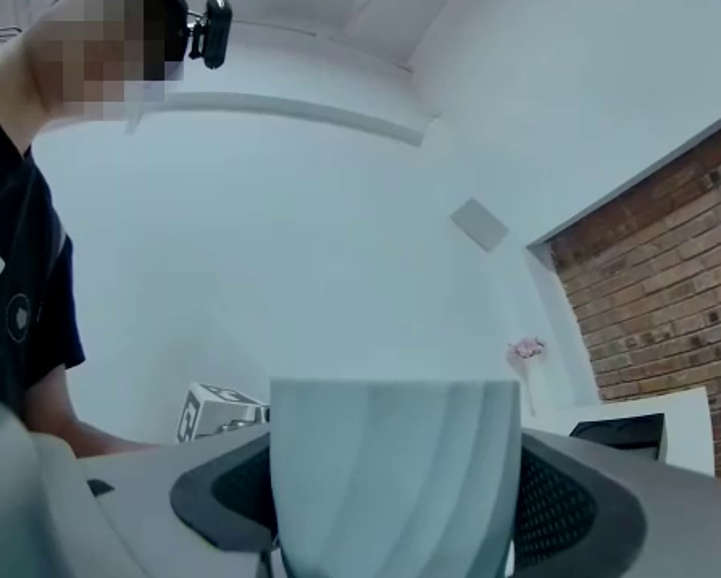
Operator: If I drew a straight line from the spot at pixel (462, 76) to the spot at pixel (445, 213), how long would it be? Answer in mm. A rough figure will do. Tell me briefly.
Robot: It's about 838 millimetres.
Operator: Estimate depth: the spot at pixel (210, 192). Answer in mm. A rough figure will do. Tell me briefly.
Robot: 656 millimetres from the camera.
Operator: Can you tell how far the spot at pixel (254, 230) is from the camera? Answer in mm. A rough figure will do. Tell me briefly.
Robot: 662 millimetres or so.
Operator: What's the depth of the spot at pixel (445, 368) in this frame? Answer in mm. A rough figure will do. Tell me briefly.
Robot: Roughly 682 millimetres from the viewpoint.
